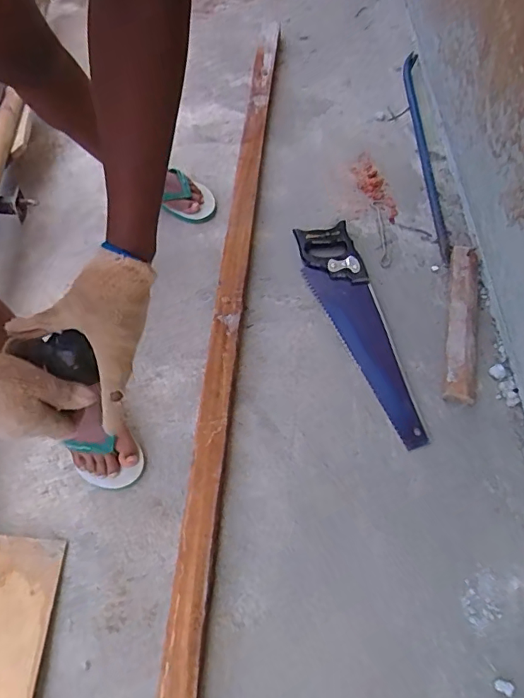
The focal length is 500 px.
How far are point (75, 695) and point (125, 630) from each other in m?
0.105

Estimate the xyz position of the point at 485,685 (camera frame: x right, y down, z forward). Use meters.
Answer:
(0.317, 0.478, 0.706)

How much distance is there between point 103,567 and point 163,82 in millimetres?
716

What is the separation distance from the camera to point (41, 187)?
1307 millimetres

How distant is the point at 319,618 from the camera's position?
2.490 feet

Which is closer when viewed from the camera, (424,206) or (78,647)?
(78,647)

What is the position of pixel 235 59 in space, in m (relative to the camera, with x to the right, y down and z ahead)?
(-0.080, -0.867, 1.490)

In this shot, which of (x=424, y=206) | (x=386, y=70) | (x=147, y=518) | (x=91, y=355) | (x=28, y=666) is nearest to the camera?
(x=91, y=355)

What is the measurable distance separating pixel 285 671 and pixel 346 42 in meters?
1.697

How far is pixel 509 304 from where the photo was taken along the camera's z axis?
3.087ft

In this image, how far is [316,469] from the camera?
88.4cm

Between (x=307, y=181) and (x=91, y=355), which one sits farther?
(x=307, y=181)

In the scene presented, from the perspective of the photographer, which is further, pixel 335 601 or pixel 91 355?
pixel 335 601

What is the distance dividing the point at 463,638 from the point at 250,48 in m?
1.578

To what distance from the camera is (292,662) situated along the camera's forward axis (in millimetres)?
733

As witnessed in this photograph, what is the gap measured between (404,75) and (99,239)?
0.996m

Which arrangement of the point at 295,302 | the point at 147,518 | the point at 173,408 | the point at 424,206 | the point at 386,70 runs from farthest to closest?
the point at 386,70 → the point at 424,206 → the point at 295,302 → the point at 173,408 → the point at 147,518

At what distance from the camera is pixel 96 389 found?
50.0cm

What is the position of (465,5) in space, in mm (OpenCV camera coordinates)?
(435, -734, 1061)

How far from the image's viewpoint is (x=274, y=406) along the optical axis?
37.26 inches

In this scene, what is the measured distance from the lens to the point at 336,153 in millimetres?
1313

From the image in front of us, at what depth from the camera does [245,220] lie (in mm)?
1141

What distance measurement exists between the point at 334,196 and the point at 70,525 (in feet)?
3.076
